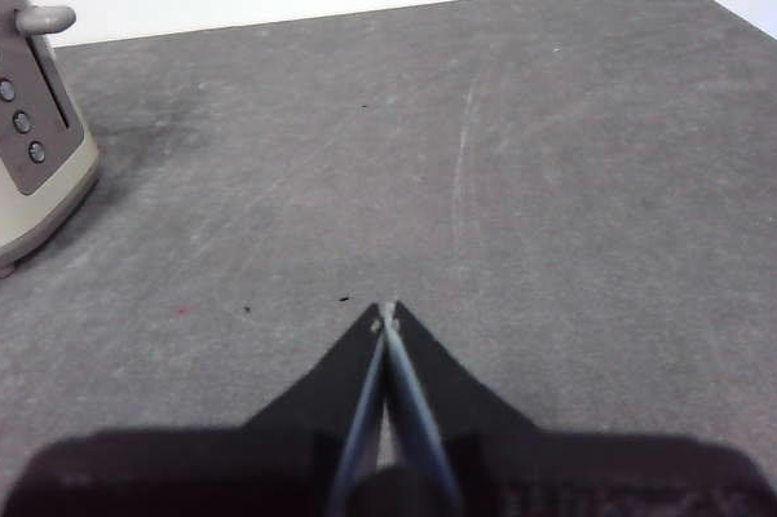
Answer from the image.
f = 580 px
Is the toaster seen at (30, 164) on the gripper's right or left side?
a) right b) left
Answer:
b
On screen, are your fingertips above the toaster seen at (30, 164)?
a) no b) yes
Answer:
a
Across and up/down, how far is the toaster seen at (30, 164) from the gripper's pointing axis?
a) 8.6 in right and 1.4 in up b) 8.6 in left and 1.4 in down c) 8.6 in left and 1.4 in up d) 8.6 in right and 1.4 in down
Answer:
b
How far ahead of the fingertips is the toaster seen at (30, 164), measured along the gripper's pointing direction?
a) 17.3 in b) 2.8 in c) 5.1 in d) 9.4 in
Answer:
d
